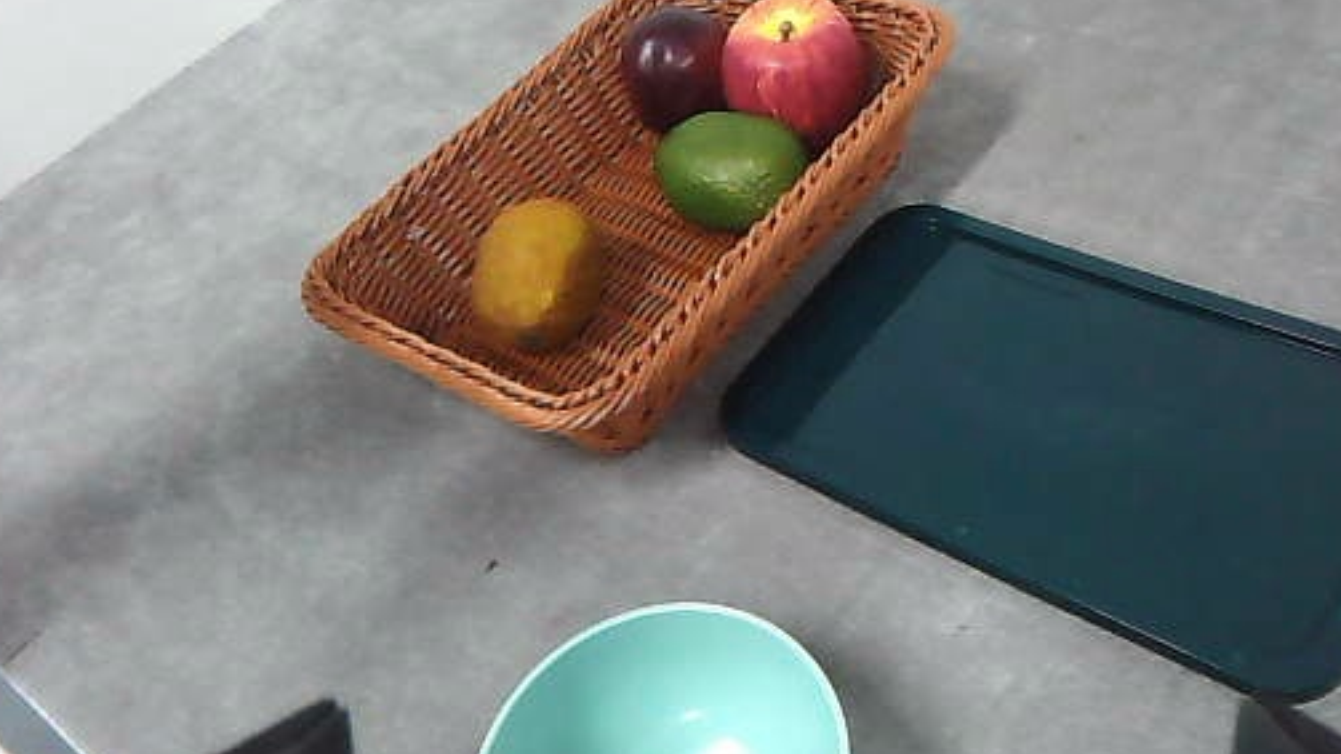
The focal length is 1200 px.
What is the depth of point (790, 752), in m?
0.404
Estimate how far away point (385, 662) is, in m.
0.480
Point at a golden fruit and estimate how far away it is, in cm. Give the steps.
Location: (537, 270)
Edge pixels: (530, 354), (549, 198)
Size in pixels = sqrt((549 - 530)**2 + (354 - 198)**2) = 157 px
Actual size ~ 7.2 cm
Distance = focal length * actual size / size in pixels = 1200 * 7.2 / 157 = 55.0 cm
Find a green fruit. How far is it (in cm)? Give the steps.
Location: (731, 169)
Edge pixels: (677, 213), (771, 118)
Size in pixels = sqrt((771 - 677)**2 + (213 - 118)**2) = 134 px
Actual size ~ 6.1 cm
Distance = focal length * actual size / size in pixels = 1200 * 6.1 / 134 = 54.6 cm
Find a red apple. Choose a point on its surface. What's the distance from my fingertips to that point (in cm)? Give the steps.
Where the fingertips would meet: pixel (801, 735), depth ~ 12.3 cm
Red apple: pixel (795, 59), depth ~ 55.4 cm
Ahead = object depth - fingertip depth = 55.4 - 12.3 = 43.1 cm
Right of the fingertips ~ 0.1 cm
Down from the fingertips ~ -20.8 cm
Distance = sqrt(ahead**2 + right**2 + down**2) = sqrt(43.1**2 + 0.1**2 + (-20.8)**2) = 47.9 cm
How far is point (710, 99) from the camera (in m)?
0.591
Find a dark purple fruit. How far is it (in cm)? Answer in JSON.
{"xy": [678, 65], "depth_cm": 58.7}
